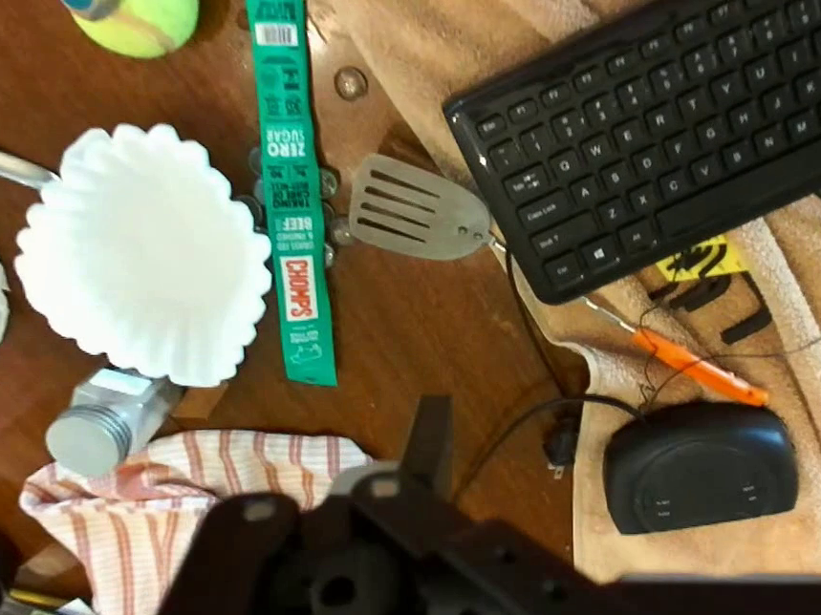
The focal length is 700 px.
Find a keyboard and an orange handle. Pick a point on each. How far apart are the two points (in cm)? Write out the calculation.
Keyboard: pixel (714, 106), depth: about 38.5 cm
Orange handle: pixel (718, 380), depth: about 47.2 cm
Gap in the image plane: about 15.7 cm
Depth gap = 47.2 - 38.5 = 8.7 cm
Total distance = sqrt(gap in the image plane^2 + depth gap^2) = sqrt(15.7^2 + 8.7^2) = 17.9 cm
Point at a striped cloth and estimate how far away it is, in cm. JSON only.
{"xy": [123, 517], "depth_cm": 54.2}
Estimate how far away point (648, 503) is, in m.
0.501
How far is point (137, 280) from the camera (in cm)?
43.6
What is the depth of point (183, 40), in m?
0.388
